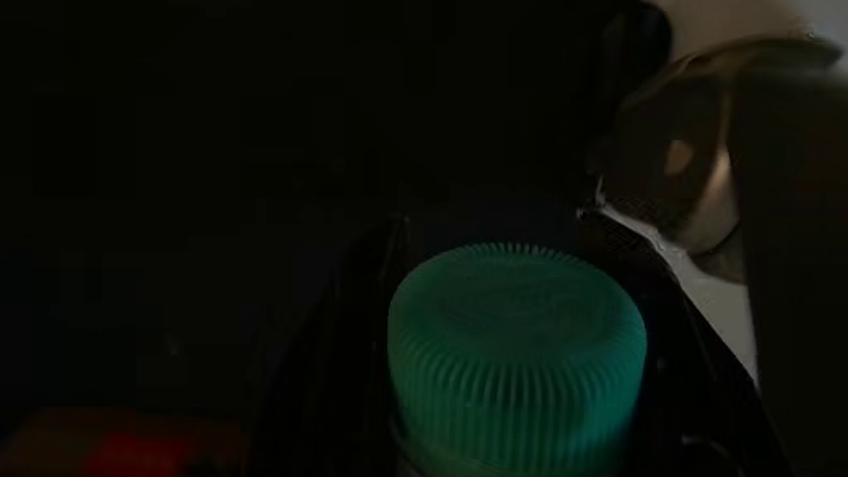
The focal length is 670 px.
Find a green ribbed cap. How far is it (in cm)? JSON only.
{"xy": [516, 344], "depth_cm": 6.7}
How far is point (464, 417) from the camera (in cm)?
6.5
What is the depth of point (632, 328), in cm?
7.1
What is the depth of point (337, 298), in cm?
7.8
